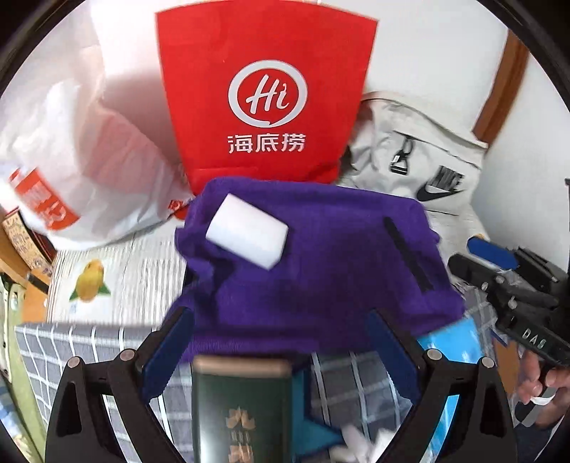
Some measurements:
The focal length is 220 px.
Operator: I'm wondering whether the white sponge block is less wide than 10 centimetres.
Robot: Yes.
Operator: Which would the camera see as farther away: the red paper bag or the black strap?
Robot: The black strap is further.
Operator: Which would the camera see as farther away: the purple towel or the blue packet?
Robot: The more distant is the purple towel.
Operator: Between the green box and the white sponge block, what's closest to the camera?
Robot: That would be the green box.
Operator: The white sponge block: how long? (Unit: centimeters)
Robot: Approximately 8.4 centimetres.
